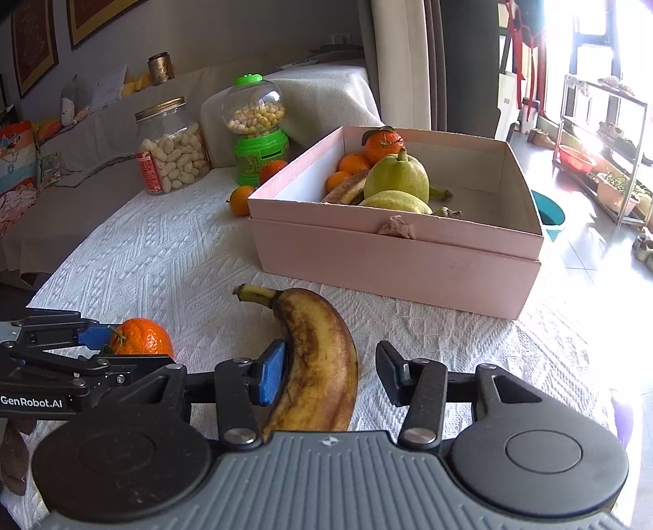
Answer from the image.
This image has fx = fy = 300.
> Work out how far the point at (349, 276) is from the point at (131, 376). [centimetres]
roughly 15.3 cm
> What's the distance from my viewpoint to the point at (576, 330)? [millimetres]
Approximately 162 mm.
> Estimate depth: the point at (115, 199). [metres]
It's roughly 0.687 m from the lens.
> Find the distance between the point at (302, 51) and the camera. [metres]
Maybe 0.816 m.
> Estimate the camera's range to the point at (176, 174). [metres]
The camera is 0.408 m from the point at (176, 174).
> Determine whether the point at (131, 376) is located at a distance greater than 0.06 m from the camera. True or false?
true
